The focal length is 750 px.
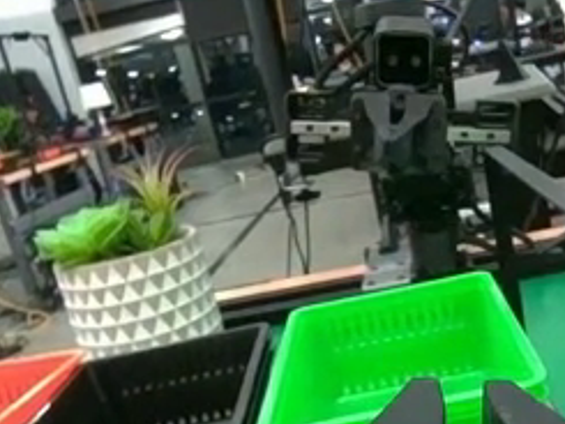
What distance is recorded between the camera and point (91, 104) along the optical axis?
4421 mm

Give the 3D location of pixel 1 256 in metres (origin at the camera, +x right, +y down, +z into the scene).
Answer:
(-1.363, 0.233, 3.886)

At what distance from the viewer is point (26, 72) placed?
14.283 ft

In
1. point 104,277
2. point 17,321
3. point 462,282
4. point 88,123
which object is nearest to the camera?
point 462,282

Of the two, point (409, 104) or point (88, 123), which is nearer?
point (409, 104)

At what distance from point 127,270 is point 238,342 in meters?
0.251

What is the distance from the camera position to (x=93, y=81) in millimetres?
4486

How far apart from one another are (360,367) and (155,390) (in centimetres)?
12.5

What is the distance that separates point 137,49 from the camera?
4.440 meters

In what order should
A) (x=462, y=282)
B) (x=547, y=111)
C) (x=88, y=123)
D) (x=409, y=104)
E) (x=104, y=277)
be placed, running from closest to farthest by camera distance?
(x=462, y=282) → (x=409, y=104) → (x=104, y=277) → (x=547, y=111) → (x=88, y=123)

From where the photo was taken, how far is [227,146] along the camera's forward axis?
14.796 ft

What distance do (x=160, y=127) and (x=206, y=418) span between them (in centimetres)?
412.1

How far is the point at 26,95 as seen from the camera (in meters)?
4.347

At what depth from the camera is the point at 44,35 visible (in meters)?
4.476

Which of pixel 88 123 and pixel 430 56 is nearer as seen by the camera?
pixel 430 56

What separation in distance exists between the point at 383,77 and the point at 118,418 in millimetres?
327

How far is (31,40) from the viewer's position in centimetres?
445.3

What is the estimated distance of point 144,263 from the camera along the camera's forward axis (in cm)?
67.1

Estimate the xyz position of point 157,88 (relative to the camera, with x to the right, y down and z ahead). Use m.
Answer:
(-0.684, -0.686, 4.466)

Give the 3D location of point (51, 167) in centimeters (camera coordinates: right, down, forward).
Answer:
(-114.8, -21.5, 402.4)

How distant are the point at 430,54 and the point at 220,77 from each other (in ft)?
12.954

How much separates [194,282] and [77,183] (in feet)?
12.119

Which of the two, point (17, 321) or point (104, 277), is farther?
point (17, 321)
